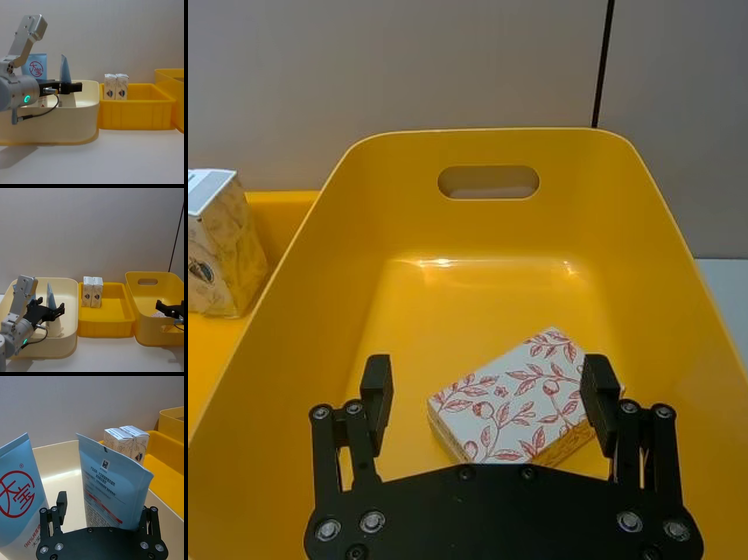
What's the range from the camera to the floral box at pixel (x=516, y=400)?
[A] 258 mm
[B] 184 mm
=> A
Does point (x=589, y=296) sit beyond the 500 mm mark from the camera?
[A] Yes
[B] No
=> B
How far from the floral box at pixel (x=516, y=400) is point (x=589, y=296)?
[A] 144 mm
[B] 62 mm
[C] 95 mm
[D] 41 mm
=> A
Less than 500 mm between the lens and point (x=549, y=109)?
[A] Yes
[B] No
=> A
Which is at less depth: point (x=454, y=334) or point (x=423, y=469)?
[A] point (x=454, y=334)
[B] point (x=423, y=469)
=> B
